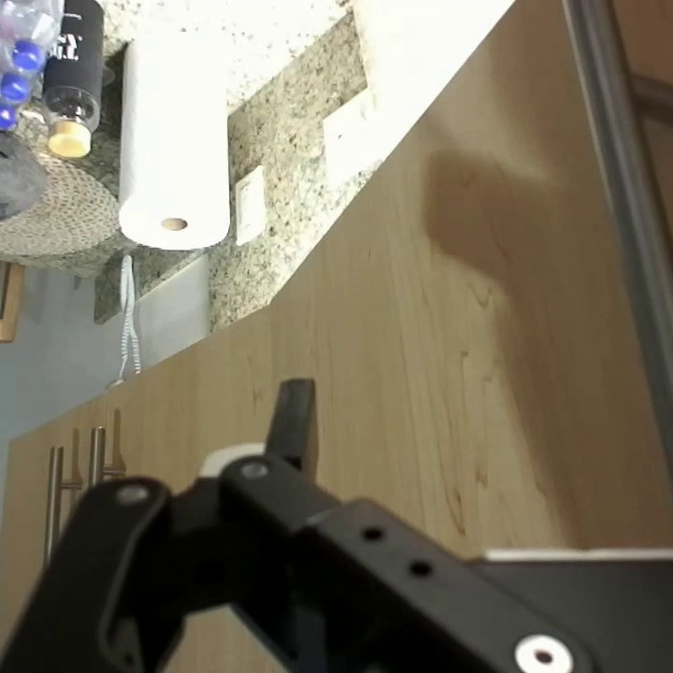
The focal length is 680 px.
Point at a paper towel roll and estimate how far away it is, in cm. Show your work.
Pixel: (176, 104)
Endpoints: (121, 136), (226, 136)
Span in the image = 226 − 121 = 105 px
Actual span ≈ 15.0 cm
Distance from the camera = focal length × actual span ÷ span in the image = 680 × 15.0 ÷ 105 = 97.1 cm
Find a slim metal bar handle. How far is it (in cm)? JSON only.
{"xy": [56, 484], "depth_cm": 68.8}
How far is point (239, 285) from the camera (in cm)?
111.2
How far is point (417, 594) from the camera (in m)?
0.081
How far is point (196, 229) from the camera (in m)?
1.028
